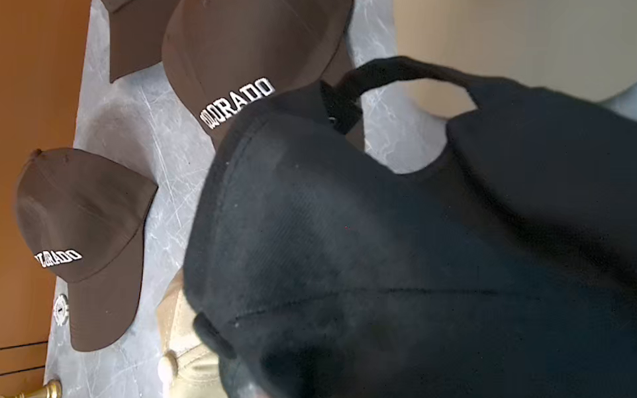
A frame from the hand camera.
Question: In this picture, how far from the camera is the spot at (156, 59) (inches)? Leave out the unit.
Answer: 19.5

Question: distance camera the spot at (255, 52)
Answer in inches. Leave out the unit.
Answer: 12.9

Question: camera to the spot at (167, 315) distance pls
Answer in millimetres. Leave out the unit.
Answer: 307

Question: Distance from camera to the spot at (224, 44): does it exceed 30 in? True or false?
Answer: false

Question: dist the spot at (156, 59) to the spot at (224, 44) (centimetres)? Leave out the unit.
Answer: 20.9

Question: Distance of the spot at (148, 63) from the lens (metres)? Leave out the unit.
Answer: 0.498

